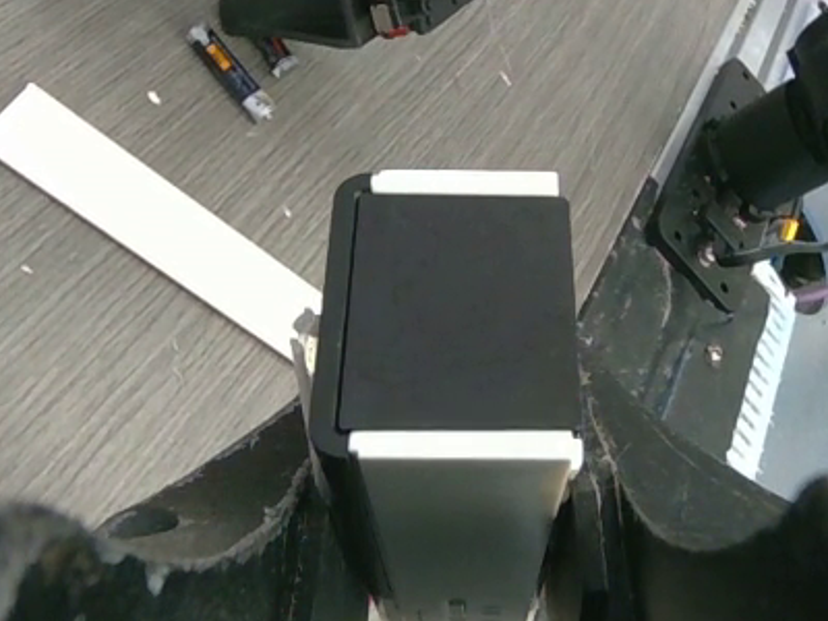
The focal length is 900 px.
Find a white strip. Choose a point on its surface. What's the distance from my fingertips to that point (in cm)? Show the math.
Where the fingertips would meet: at (469, 348), depth ~ 14.9 cm
White strip: at (40, 137), depth ~ 28.4 cm
Ahead = object depth - fingertip depth = 28.4 - 14.9 = 13.5 cm
Right of the fingertips ~ -14.0 cm
Down from the fingertips ~ -5.0 cm
Straight-line distance = sqrt(ahead**2 + right**2 + down**2) = sqrt(13.5**2 + (-14.0)**2 + (-5.0)**2) = 20.1 cm
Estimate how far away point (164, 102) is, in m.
0.320
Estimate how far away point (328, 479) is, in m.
0.083
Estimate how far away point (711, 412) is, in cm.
44.5
